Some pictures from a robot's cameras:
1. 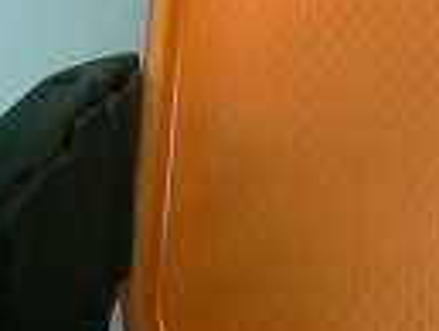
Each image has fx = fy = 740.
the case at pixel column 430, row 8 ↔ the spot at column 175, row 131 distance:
1.4 inches
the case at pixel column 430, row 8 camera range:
3.6 inches
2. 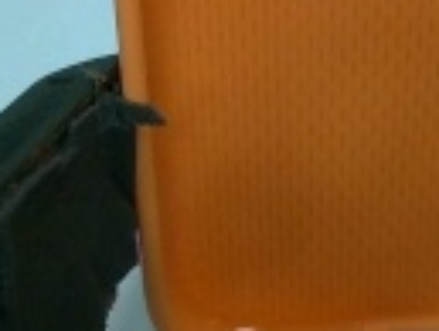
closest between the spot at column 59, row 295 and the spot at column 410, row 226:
the spot at column 59, row 295
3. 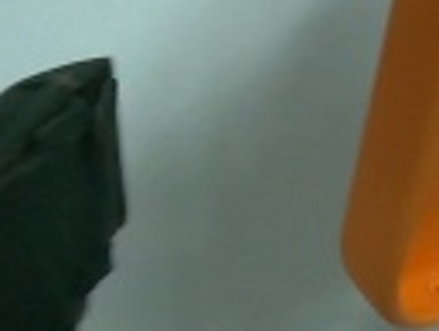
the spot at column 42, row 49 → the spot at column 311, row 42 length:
3.3 inches
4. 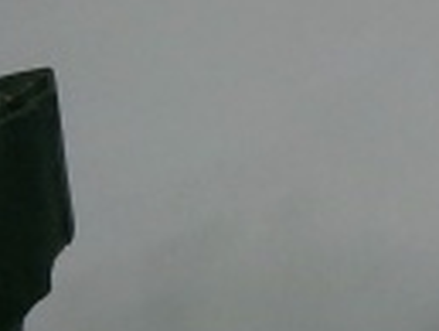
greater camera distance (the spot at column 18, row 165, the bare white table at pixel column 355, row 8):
the bare white table at pixel column 355, row 8
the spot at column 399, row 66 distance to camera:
8.2 inches
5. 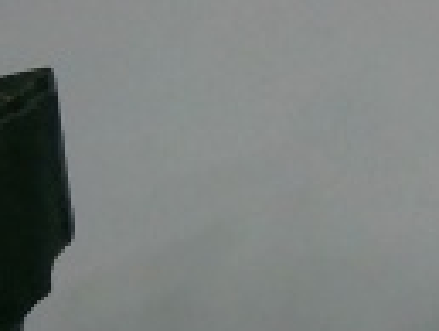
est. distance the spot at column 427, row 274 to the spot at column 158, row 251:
2.5 inches
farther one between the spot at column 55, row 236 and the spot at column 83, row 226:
the spot at column 83, row 226
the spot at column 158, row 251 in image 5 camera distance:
7.2 inches
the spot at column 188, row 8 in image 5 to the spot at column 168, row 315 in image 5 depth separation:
2.6 inches
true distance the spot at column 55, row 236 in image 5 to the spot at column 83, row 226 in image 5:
3.8 inches
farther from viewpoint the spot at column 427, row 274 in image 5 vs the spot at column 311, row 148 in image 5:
the spot at column 311, row 148 in image 5
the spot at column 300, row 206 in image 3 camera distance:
8.3 inches
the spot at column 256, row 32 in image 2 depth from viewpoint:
3.6 inches
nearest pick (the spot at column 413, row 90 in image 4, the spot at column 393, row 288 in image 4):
the spot at column 393, row 288 in image 4
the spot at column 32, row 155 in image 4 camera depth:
3.4 inches
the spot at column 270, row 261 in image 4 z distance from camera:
6.8 inches
